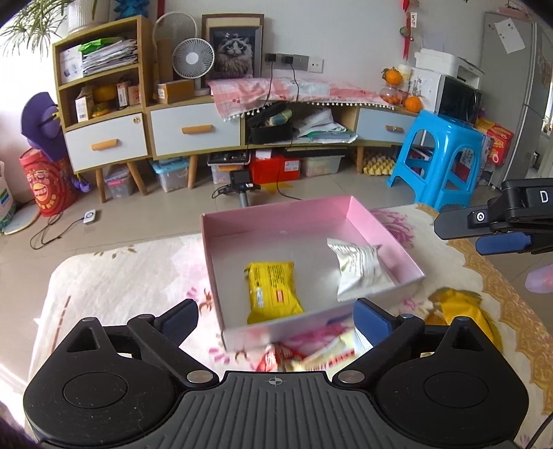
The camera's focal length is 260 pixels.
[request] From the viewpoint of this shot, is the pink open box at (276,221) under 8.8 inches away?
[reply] no
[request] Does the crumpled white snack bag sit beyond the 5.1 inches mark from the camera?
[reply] yes
